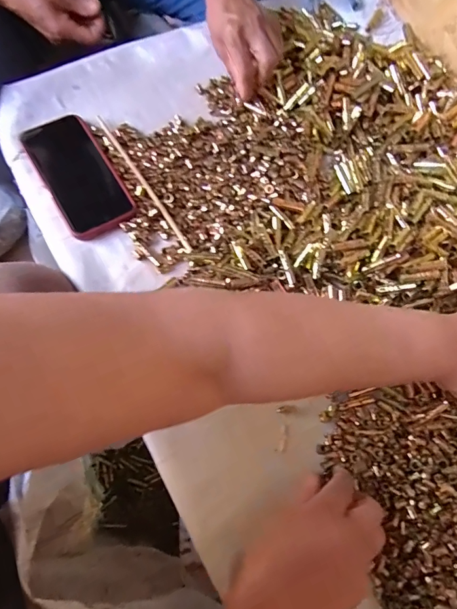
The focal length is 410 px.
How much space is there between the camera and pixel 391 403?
0.426 metres

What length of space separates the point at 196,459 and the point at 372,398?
19.0cm

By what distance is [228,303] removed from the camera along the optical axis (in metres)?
0.274

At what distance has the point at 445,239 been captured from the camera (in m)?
0.443

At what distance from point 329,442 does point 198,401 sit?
0.192m

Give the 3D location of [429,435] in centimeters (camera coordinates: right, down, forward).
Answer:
(19.4, 12.6, 39.5)

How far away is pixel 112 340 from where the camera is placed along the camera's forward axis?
236mm

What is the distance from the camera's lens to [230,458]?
0.394 m

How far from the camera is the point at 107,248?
0.455 m

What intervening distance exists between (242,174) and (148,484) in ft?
1.768

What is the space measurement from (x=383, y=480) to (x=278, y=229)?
10.87 inches

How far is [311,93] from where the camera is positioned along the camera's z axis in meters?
0.508

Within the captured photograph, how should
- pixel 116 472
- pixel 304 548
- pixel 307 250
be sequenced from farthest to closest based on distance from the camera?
1. pixel 116 472
2. pixel 307 250
3. pixel 304 548

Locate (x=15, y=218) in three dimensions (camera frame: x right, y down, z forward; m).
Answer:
(-0.451, -0.182, 0.866)

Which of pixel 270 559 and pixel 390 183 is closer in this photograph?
pixel 270 559

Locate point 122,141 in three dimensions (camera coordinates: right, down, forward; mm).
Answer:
(-128, -198, 497)

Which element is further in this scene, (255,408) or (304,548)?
(255,408)

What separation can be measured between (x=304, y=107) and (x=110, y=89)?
248 millimetres

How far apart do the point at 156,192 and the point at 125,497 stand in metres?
0.521

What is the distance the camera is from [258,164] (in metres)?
0.496

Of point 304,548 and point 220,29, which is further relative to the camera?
point 220,29

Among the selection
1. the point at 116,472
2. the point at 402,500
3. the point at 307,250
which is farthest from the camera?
the point at 116,472

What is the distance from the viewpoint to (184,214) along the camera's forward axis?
0.474 meters
